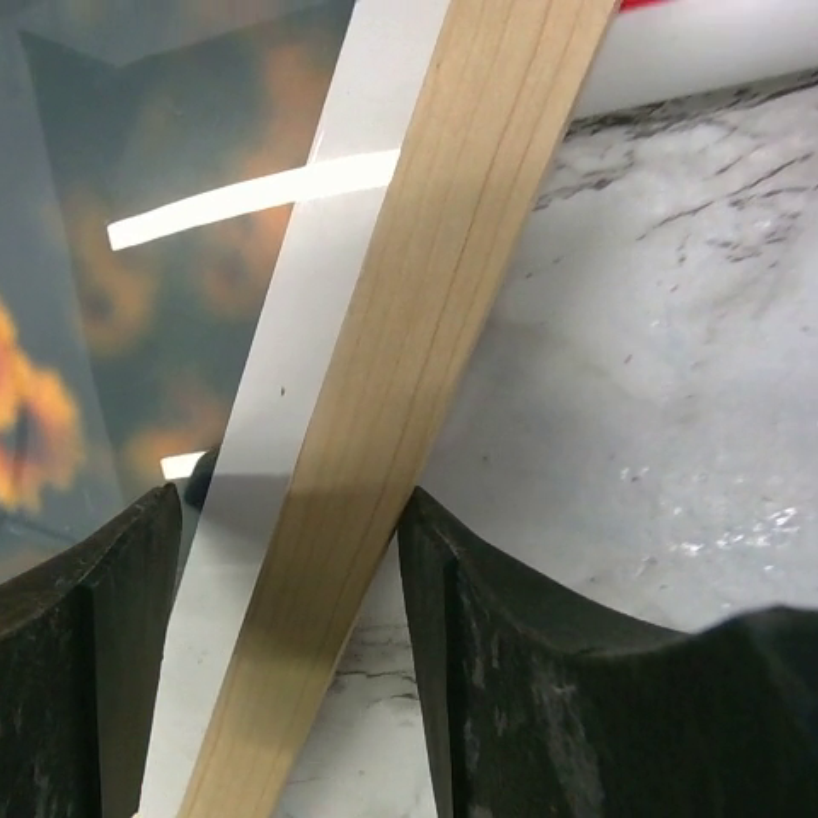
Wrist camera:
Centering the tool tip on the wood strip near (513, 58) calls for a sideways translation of 3.9 centimetres right.
